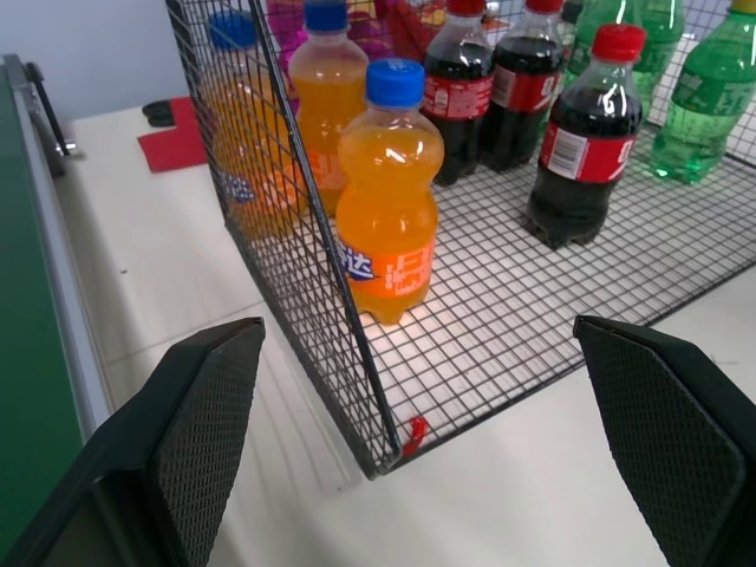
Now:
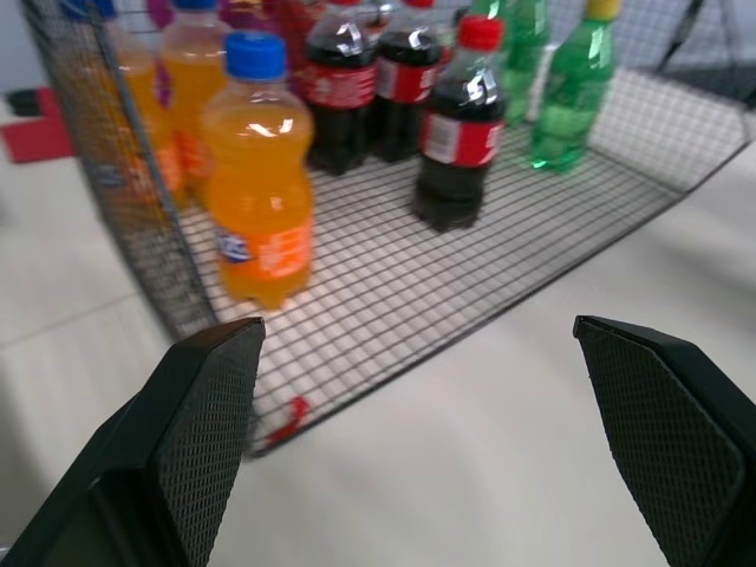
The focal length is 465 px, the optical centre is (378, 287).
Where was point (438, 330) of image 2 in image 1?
[558, 354]
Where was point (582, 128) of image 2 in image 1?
[721, 134]
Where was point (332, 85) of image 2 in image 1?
[450, 97]
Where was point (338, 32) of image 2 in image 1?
[459, 43]
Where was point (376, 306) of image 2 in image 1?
[491, 325]
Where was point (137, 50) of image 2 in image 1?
hidden
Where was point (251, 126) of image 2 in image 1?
[387, 153]
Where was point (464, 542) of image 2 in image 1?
out of view
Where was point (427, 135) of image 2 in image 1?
[550, 148]
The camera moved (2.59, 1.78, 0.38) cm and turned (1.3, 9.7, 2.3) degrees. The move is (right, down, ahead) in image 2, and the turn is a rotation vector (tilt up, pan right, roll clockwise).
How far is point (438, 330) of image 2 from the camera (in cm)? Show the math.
In image 1: (558, 354)
Lens distortion: small
With the camera's turn undone = (558, 354) rotated by (-1.3, -9.7, -2.3) degrees = (475, 356)
Parallax in x = 475 - 438 = 37 px
Pixels from centre = 475 - 378 = 97 px
Depth = (focal length × move right - pixels from centre × move ahead) / parallax = (465 × 2.59 - 97 × 0.38) / 37 = (1204.35 - 36.86) / 37 = 1167.49 / 37 = 31.6 cm
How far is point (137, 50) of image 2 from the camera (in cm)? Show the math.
In image 1: hidden, so can't triangulate
Depth by eye ≈ 28.5 cm
